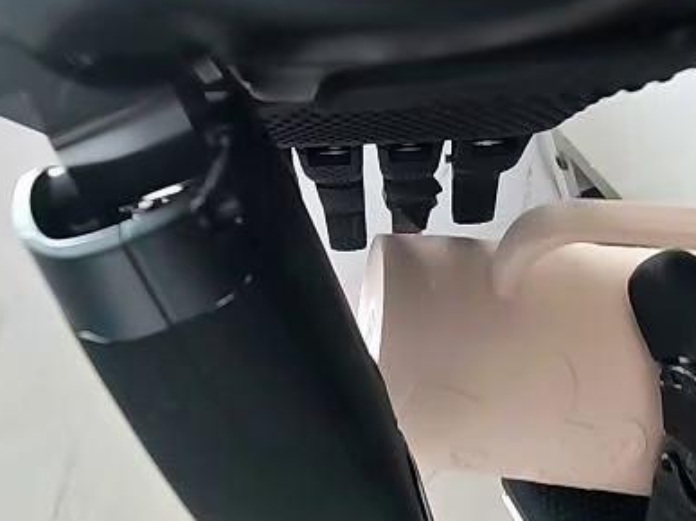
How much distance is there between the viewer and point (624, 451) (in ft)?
0.495

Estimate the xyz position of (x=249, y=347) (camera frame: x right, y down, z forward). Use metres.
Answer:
(-0.014, 0.012, 0.075)

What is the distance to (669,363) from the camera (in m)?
0.140

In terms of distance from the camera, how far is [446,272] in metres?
0.156

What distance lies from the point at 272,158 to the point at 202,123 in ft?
0.039

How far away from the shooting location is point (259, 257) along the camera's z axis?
0.075 metres

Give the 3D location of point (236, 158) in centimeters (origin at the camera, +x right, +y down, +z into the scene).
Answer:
(-1.4, -1.3, 7.1)

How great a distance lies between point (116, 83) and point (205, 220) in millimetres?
18

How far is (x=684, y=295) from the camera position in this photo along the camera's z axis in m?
0.139

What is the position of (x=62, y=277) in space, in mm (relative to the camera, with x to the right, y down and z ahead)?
(-38, 2, 72)

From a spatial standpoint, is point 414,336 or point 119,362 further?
point 414,336

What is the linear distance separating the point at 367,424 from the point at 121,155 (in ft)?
0.186

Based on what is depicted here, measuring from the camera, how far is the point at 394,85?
0.068 m

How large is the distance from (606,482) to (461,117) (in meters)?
0.128

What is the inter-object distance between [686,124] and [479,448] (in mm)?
319

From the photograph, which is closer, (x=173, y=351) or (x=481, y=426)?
(x=173, y=351)

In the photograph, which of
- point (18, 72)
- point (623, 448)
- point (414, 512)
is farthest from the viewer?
point (623, 448)

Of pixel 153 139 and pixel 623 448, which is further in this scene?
pixel 623 448

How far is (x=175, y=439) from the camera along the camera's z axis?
3.11 inches

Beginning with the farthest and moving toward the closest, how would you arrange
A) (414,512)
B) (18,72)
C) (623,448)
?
(623,448) > (414,512) > (18,72)

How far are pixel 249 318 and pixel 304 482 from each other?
1.19 inches

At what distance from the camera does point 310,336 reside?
82 mm

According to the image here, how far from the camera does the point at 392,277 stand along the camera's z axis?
0.507ft
